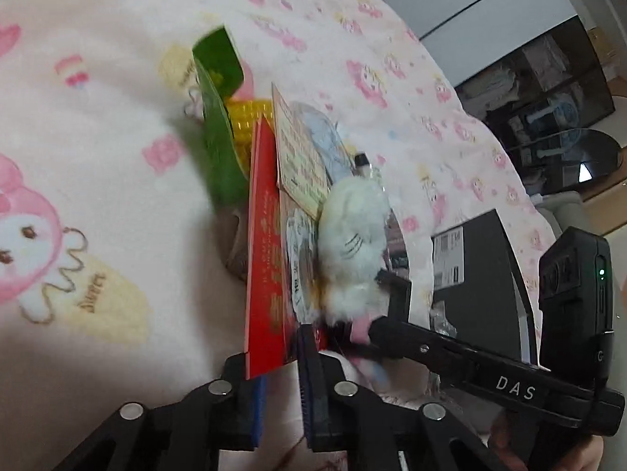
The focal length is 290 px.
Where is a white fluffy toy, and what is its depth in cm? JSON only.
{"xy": [355, 212], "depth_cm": 15.4}
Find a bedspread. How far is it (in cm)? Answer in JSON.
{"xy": [71, 288], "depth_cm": 8.0}
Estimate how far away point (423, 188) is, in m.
0.371
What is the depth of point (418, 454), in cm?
5.4
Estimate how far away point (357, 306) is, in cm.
16.9
